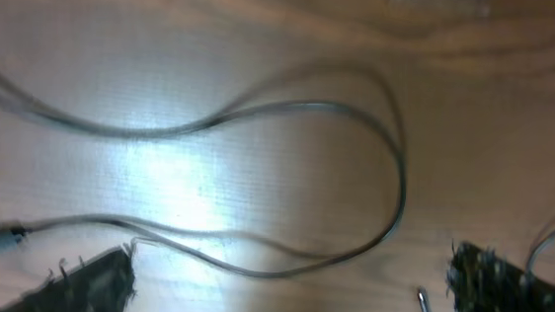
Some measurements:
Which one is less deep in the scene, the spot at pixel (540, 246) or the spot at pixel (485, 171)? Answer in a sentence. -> The spot at pixel (485, 171) is the nearer one.
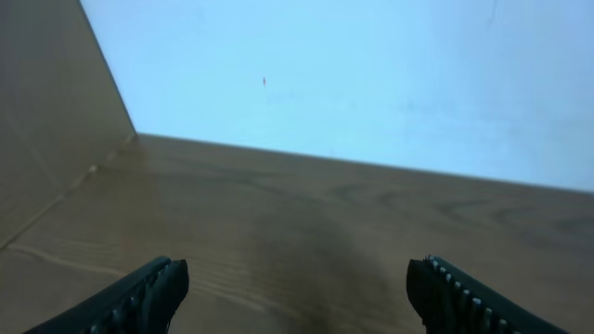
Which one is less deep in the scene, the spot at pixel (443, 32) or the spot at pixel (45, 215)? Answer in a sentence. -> The spot at pixel (443, 32) is the nearer one.
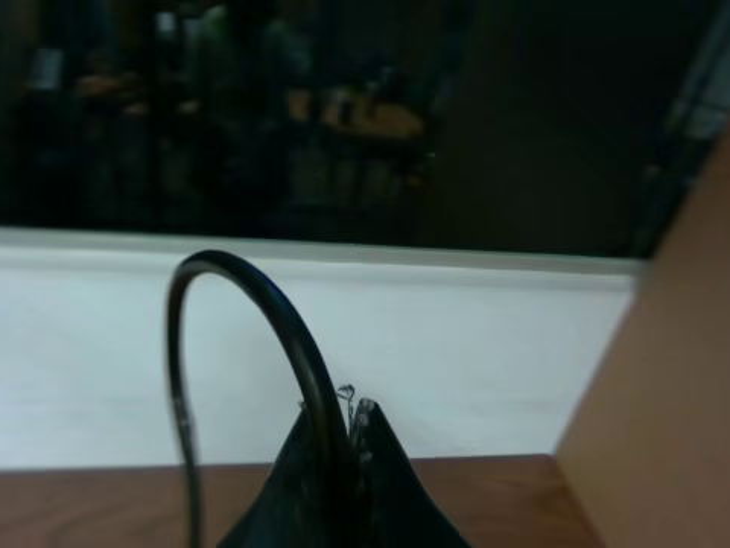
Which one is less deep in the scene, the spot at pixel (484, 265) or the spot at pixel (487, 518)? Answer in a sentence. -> The spot at pixel (484, 265) is the nearer one.
